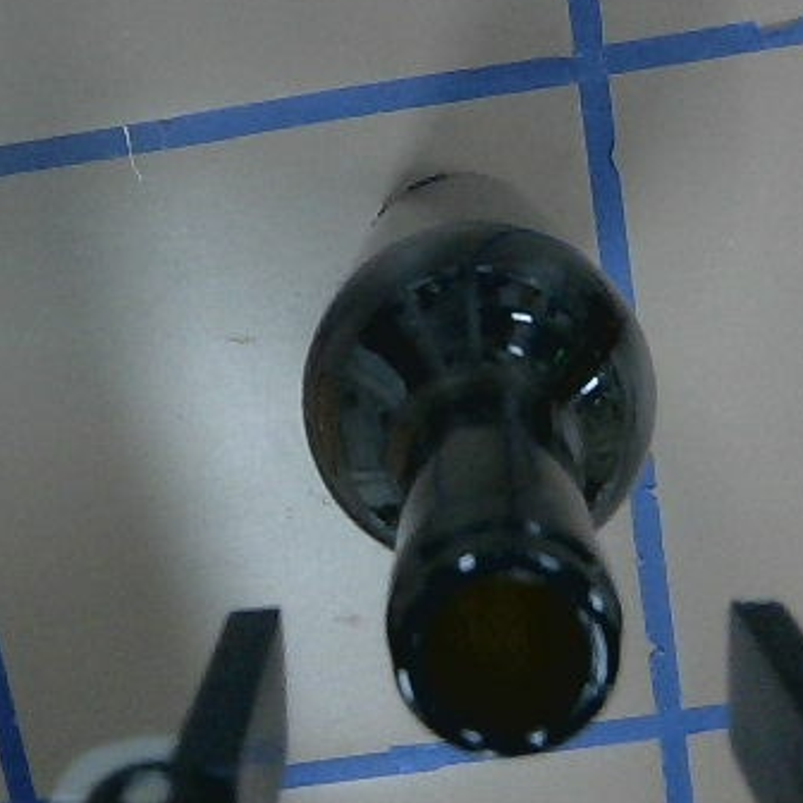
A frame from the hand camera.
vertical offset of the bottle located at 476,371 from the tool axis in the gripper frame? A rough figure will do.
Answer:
3 centimeters up
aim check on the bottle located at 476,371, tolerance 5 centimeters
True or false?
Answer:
true
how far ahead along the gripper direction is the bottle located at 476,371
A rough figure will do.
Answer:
4 centimeters
